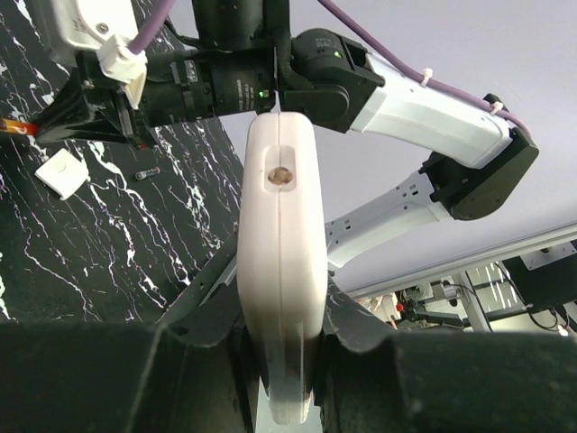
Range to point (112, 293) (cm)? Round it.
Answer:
35cm.
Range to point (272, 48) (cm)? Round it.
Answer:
28cm.
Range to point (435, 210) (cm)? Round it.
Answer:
44cm.
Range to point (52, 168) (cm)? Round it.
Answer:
33cm.
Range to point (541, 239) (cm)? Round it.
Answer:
79cm.
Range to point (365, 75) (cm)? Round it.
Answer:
29cm.
